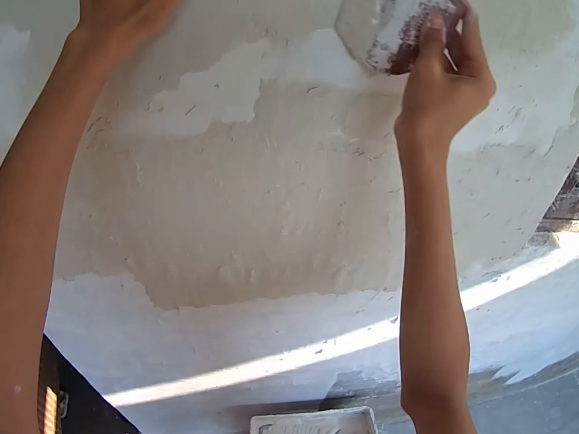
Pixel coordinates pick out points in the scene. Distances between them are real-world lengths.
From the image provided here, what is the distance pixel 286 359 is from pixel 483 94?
0.652 meters

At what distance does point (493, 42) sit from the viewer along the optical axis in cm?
28.2

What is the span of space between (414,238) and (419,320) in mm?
74

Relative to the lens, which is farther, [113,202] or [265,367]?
[265,367]

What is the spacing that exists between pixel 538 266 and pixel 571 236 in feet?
0.325

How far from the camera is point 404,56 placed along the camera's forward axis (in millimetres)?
274

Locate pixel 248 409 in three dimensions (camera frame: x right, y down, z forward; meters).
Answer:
(-0.136, 0.605, 0.996)

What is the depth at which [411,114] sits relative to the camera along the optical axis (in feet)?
0.827

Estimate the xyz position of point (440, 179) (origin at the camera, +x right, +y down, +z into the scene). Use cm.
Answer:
(11.8, -3.0, 25.9)

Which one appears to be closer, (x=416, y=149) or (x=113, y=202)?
(x=416, y=149)

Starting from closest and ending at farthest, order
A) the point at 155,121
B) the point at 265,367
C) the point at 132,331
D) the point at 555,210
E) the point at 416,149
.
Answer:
the point at 416,149, the point at 155,121, the point at 555,210, the point at 132,331, the point at 265,367

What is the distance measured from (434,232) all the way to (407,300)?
7.4 centimetres

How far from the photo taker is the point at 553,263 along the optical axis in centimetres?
56.4

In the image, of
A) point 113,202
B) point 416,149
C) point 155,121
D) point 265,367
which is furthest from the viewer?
point 265,367

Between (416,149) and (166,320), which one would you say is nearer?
(416,149)

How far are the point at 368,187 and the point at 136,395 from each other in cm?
89.6

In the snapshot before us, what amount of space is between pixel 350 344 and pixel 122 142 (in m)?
0.584

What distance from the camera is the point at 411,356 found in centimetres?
29.8

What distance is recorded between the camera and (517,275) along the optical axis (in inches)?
22.60

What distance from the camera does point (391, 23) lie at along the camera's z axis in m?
0.260

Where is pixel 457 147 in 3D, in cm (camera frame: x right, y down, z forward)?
(19.6, -8.3, 37.8)

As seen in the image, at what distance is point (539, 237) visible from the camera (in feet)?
1.745

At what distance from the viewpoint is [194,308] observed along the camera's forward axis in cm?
55.7
